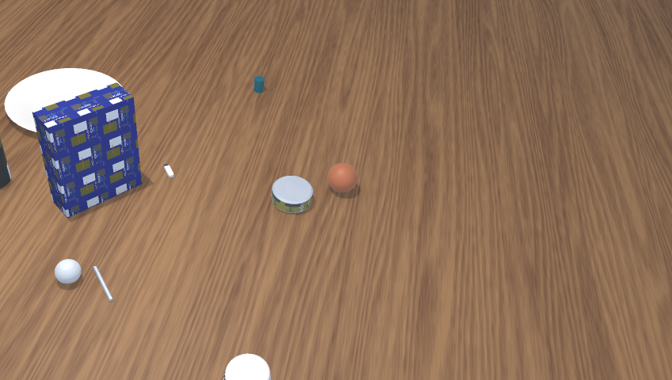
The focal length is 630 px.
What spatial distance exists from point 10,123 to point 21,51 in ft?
0.97

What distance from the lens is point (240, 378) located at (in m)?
0.87

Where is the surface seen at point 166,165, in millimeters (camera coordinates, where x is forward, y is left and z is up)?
(1345, 362, 51)

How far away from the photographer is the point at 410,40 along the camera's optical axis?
6.252 ft

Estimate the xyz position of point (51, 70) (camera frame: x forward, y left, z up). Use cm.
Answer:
(151.0, 68.0, 28.7)

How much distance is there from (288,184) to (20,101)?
2.129 ft

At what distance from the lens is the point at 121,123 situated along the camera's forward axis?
1.17 m

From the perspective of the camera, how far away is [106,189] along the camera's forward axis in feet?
4.07

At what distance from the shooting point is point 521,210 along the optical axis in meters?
1.41

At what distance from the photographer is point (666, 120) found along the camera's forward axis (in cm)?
177.9

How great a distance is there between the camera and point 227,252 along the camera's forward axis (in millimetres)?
1207

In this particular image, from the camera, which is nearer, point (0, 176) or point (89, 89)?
point (0, 176)

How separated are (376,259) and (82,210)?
1.907 feet

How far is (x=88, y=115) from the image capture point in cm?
110.8

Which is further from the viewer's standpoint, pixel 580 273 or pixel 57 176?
pixel 580 273

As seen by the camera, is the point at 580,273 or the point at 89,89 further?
the point at 89,89

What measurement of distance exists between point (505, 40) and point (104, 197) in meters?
1.33
